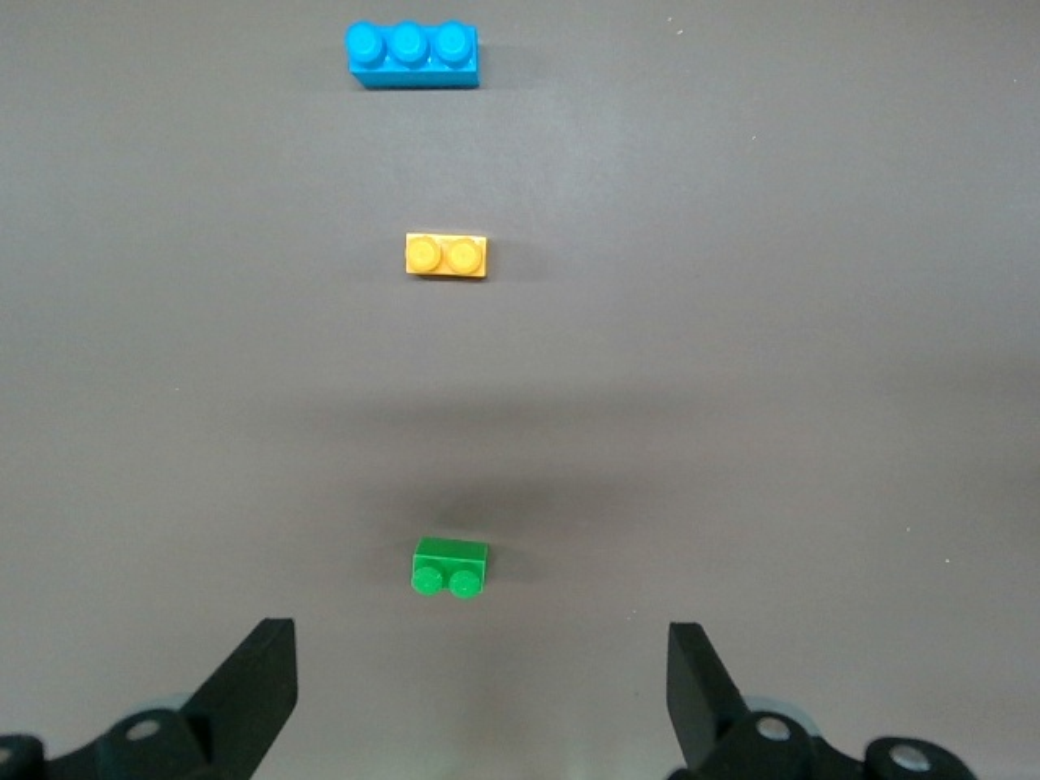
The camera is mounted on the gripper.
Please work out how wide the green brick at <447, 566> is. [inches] approximately 2 inches
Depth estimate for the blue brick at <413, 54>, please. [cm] approximately 45 centimetres
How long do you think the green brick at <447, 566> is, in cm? approximately 6 centimetres
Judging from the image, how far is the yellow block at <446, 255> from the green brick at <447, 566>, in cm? approximately 26 centimetres
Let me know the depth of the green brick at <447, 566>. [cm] approximately 54 centimetres
